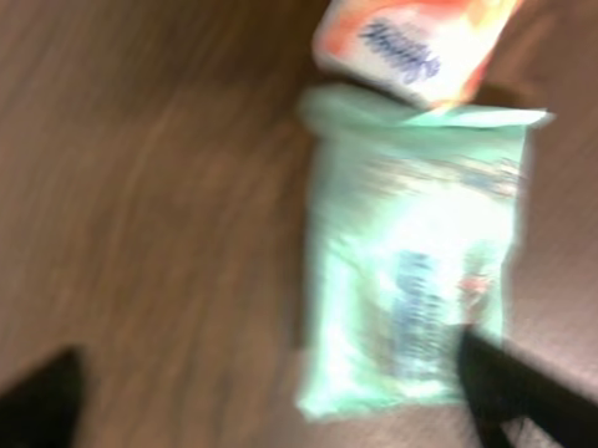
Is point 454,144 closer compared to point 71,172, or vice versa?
point 454,144

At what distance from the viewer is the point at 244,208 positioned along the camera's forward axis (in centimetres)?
18.0

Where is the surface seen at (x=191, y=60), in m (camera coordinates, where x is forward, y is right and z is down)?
(0.173, -0.048, -0.072)

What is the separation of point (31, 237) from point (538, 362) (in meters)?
0.242

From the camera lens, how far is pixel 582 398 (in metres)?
0.067

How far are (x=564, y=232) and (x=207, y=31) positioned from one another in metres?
0.164

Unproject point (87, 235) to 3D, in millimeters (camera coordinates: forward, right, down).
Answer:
(194, -106, 6)

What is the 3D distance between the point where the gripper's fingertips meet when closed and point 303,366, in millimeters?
100

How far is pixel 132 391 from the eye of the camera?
20.4 centimetres

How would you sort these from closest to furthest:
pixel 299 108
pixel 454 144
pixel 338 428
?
pixel 454 144 → pixel 299 108 → pixel 338 428

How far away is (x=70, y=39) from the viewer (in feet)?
0.587

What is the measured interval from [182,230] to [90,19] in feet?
0.350

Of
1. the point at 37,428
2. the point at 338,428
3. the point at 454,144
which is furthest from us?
the point at 338,428

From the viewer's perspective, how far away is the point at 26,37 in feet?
0.596

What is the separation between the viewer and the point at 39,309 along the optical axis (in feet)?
0.672

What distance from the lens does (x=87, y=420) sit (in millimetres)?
210

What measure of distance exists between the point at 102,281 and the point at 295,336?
101 mm

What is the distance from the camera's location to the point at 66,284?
7.87 inches

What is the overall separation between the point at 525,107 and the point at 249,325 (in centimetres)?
14.3

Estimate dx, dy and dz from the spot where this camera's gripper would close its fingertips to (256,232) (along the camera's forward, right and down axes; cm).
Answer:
(8.7, -0.9, -3.1)

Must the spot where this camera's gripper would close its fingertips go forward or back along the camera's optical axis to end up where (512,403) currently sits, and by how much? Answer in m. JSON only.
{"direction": "back", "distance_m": 0.022}

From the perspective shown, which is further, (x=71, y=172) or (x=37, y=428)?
(x=71, y=172)

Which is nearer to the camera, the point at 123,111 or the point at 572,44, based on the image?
the point at 572,44

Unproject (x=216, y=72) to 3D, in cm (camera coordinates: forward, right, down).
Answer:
(17.3, -3.6, -6.6)

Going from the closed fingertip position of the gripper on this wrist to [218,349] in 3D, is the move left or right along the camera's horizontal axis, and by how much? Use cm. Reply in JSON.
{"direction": "left", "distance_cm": 2.9}

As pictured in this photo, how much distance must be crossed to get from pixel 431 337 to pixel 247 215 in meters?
0.089

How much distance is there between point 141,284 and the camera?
0.194 meters
